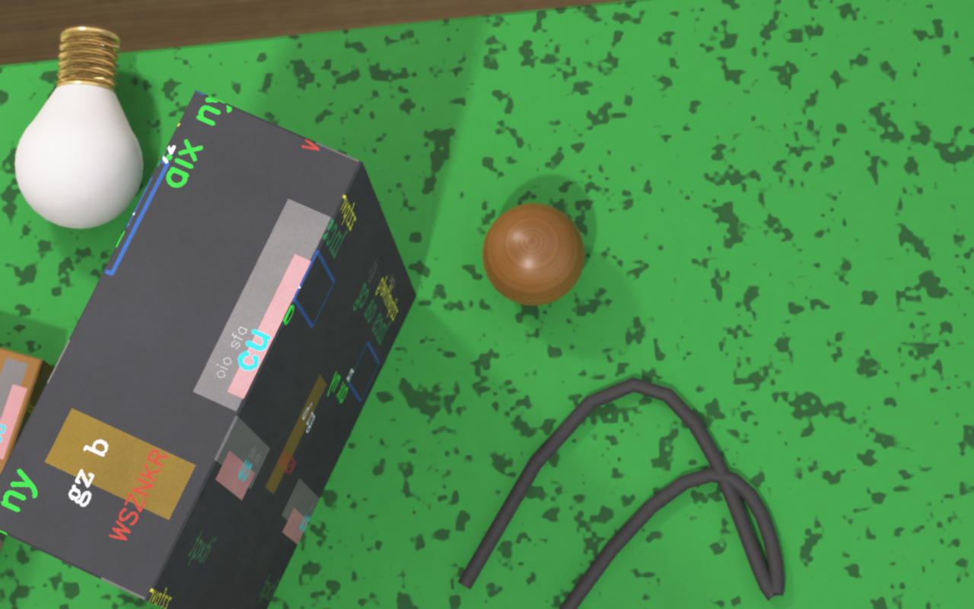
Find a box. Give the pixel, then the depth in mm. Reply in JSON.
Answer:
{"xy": [213, 368], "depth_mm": 706}

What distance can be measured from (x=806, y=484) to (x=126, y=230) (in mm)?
318

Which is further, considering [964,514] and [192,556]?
[964,514]

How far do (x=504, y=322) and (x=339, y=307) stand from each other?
0.464 ft

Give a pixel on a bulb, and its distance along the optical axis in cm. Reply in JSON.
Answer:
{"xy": [81, 139], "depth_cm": 88.1}

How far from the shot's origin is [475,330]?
906 mm

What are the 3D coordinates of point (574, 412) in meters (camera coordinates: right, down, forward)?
(0.037, 0.045, 0.890)

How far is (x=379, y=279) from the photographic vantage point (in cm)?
82.4

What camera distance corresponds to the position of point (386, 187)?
0.923 meters

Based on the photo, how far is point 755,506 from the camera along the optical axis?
876mm

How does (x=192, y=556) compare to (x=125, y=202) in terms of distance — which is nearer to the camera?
(x=192, y=556)

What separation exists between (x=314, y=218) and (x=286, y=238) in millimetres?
12

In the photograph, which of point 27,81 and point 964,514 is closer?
point 964,514

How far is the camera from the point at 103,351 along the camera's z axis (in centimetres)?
70.9

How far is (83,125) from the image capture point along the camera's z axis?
2.901 feet

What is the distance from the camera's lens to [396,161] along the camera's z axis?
0.925m

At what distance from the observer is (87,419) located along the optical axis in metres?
0.704

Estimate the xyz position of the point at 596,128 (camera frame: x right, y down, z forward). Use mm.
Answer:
(47, -76, 923)

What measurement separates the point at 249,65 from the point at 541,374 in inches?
7.46
